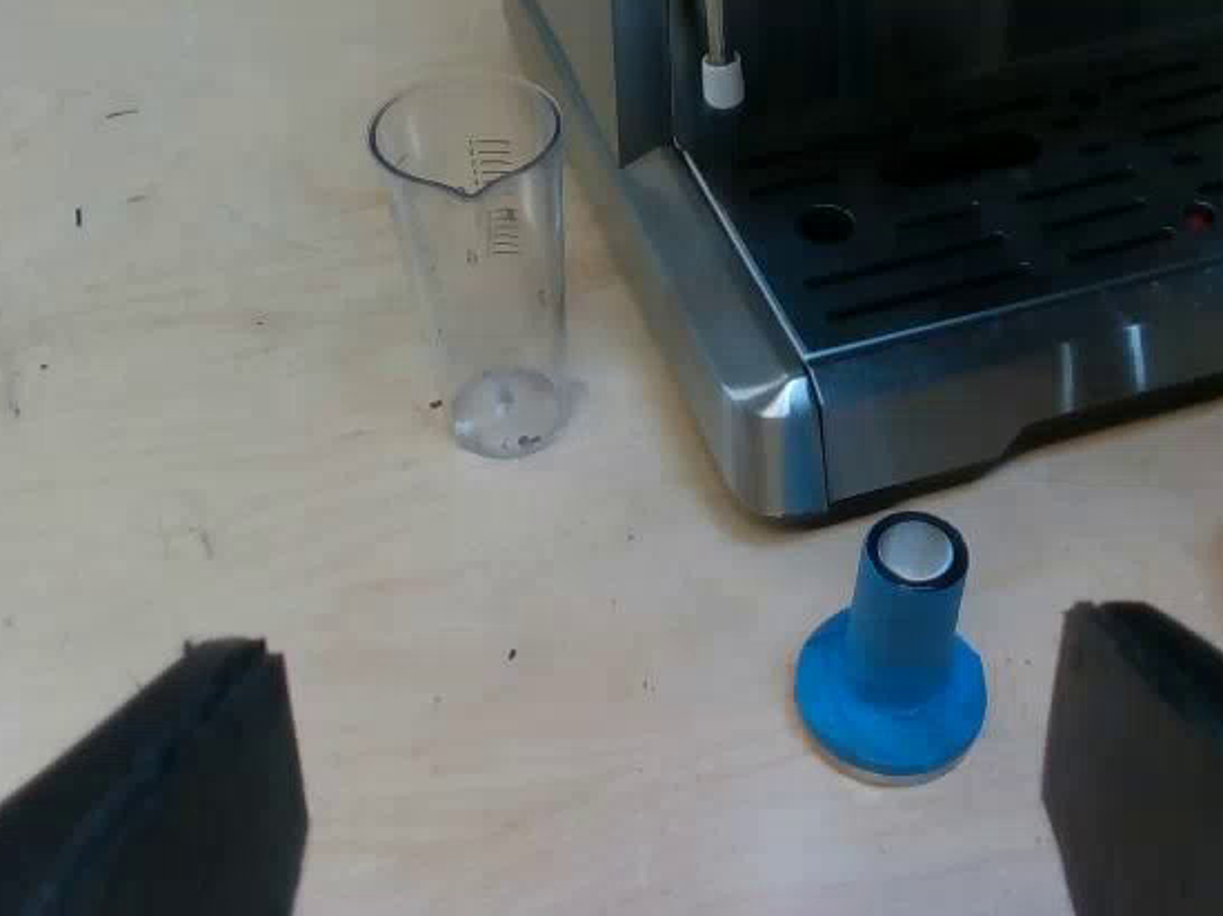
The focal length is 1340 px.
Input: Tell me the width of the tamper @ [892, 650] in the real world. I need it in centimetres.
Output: 4.5cm
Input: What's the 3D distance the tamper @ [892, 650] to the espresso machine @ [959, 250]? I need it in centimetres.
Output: 13.8cm
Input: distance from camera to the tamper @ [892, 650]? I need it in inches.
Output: 13.3in
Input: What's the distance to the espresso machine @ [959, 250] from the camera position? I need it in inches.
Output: 16.3in
